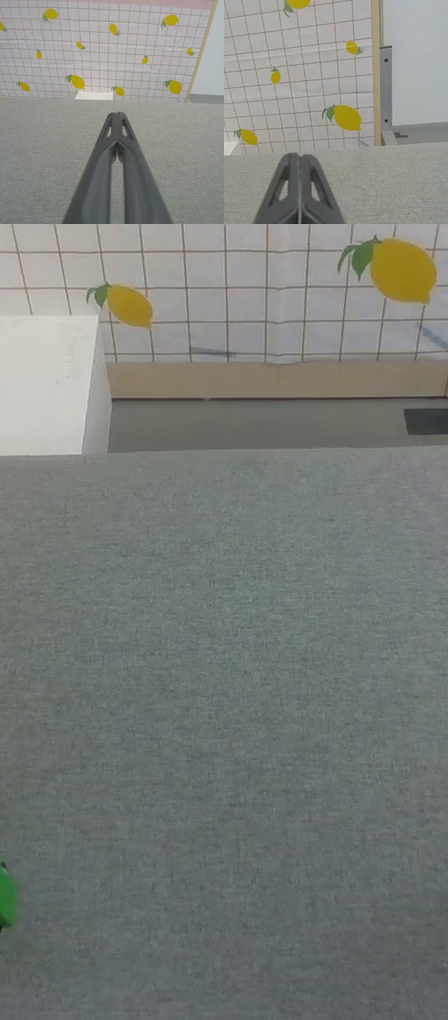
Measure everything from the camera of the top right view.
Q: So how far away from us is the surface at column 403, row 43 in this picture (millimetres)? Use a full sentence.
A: The estimated depth of the surface at column 403, row 43 from the camera is 1013 mm.
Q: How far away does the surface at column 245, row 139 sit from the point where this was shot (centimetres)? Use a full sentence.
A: Measured from the camera, the surface at column 245, row 139 is 97.1 cm away.
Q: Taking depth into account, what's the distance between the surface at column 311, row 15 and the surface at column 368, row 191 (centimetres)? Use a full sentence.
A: In the real scene, the surface at column 311, row 15 and the surface at column 368, row 191 are separated by 60.6 cm, point to point.
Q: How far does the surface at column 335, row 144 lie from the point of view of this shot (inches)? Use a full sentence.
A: The z-distance from the camera to the surface at column 335, row 144 is 37.7 in.
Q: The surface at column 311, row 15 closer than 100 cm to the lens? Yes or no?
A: Yes
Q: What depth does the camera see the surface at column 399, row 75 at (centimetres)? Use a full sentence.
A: The camera is separated from the surface at column 399, row 75 by 105.3 cm.
